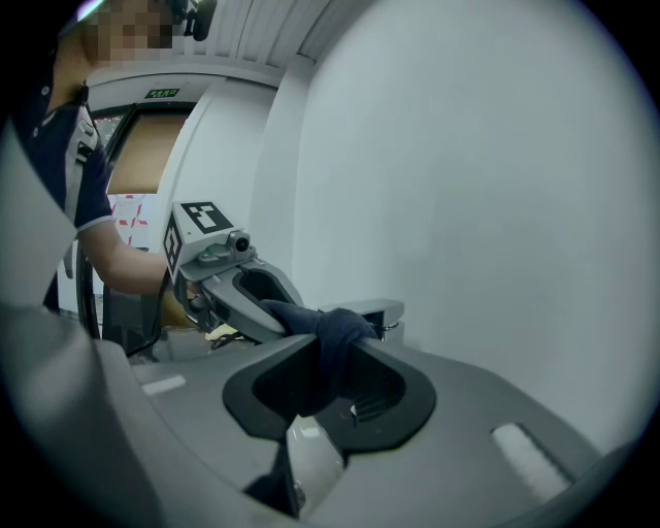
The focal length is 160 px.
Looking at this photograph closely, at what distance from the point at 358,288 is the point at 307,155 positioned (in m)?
0.618

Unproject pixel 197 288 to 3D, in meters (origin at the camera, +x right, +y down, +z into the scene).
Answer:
(-0.145, 0.029, 0.137)

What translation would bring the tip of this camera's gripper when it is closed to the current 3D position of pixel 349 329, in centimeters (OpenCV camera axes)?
(1.8, -0.9, -1.1)

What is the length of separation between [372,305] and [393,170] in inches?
8.92

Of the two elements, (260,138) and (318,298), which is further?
(260,138)

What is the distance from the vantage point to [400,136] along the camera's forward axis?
0.716 ft

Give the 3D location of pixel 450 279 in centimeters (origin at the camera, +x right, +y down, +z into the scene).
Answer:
(14.3, 2.2, 16.2)

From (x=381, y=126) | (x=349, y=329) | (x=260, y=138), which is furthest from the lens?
(x=260, y=138)

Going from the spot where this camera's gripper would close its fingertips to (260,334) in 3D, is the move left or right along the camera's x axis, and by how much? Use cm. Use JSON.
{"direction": "left", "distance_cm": 5.7}

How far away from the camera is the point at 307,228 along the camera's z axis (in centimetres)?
54.1

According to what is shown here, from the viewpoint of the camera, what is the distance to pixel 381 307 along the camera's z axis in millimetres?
152

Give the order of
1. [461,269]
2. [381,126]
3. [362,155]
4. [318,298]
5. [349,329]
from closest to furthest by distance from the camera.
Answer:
[349,329], [461,269], [381,126], [362,155], [318,298]

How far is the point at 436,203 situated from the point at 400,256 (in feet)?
0.299

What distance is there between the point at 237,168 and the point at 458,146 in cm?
112.4

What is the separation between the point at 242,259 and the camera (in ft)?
0.603

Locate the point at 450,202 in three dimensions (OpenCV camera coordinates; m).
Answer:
(0.148, -0.074, 0.161)

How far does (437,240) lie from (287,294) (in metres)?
0.199

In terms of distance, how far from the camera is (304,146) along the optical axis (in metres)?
0.655

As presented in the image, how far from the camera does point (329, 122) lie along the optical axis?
455 mm

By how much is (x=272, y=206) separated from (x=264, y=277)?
1.801 feet

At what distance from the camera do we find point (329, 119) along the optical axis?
45.7 cm

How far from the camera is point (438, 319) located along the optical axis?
169mm

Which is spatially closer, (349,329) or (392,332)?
(349,329)

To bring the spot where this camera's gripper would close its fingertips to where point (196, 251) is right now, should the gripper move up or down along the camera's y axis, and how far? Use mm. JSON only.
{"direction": "up", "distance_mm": 64}

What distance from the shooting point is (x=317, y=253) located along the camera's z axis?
0.470m

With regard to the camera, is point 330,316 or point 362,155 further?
point 362,155

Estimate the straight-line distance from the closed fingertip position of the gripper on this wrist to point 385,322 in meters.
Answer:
0.079
